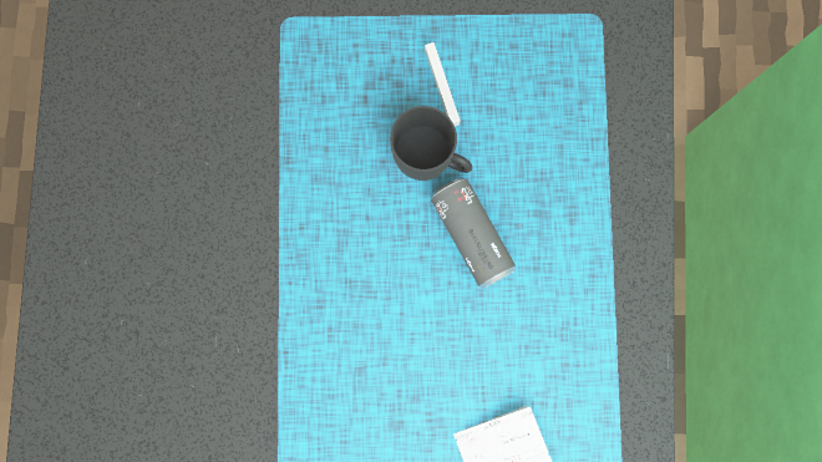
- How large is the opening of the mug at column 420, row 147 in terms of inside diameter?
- 3 inches.
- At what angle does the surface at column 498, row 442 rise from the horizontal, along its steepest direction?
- 22°.
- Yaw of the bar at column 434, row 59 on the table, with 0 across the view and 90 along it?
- 72°.
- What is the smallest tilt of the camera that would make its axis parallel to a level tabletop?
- 81°.
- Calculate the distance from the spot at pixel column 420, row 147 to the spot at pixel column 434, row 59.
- 5 inches.
